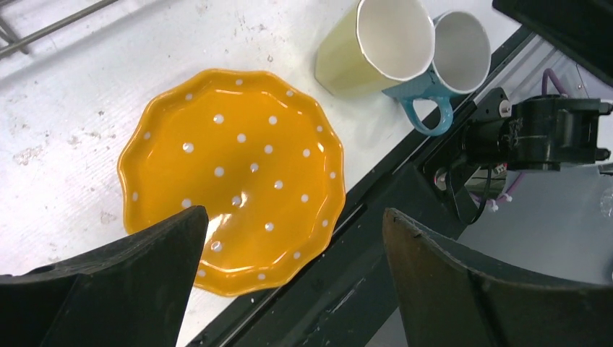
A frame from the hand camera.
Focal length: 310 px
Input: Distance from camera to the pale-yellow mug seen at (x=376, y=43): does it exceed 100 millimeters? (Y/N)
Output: Y
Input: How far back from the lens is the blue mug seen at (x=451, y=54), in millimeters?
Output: The depth is 323 millimeters.
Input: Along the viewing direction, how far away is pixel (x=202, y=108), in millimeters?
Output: About 266 millimeters from the camera.
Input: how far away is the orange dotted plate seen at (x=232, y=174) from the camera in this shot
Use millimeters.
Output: It's roughly 279 millimeters from the lens.
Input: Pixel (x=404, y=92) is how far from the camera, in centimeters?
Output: Maybe 35.6 centimeters.
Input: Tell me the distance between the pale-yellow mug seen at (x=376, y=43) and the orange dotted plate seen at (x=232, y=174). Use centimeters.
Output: 18.2 centimeters
